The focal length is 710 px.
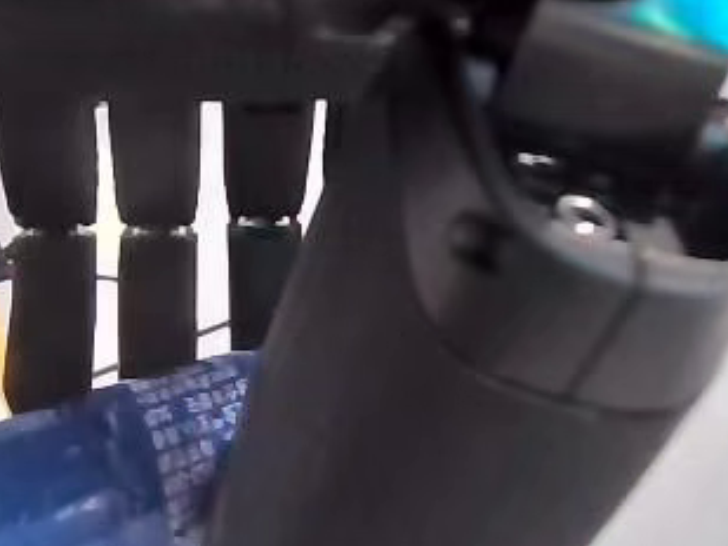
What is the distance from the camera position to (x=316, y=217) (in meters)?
0.071

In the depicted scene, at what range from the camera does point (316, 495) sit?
7.4 cm

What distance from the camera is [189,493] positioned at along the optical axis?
10.4 centimetres

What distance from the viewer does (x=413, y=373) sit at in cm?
6.2

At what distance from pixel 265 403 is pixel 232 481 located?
0.049ft

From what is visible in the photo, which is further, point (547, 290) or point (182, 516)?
point (182, 516)

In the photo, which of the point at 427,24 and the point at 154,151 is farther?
the point at 154,151

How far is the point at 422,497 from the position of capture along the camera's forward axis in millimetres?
70

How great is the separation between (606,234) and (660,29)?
15 millimetres

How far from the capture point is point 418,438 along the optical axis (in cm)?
6.6

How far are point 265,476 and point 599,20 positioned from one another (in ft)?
0.183

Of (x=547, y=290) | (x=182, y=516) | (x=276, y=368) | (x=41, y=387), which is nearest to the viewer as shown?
(x=547, y=290)

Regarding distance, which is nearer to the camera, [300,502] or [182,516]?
[300,502]

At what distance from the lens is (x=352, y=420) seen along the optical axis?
0.224 ft

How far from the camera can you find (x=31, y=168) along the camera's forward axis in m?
0.126

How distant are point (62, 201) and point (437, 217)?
99 mm

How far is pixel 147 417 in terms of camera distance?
105 millimetres

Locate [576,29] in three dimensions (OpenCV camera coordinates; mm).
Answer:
(15, -17, 54)

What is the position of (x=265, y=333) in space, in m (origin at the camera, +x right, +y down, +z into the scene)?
(-0.019, 0.012, 0.133)

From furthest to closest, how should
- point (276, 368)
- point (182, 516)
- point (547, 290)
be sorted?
1. point (182, 516)
2. point (276, 368)
3. point (547, 290)

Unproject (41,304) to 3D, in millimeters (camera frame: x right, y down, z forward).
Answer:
(-62, 6, 129)
